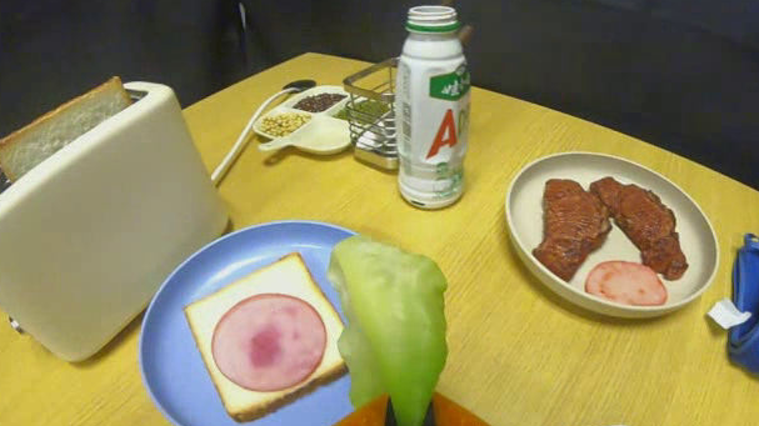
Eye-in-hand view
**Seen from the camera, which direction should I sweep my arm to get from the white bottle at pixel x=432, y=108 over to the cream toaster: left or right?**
Left

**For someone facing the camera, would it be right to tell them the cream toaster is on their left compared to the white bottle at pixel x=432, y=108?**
No

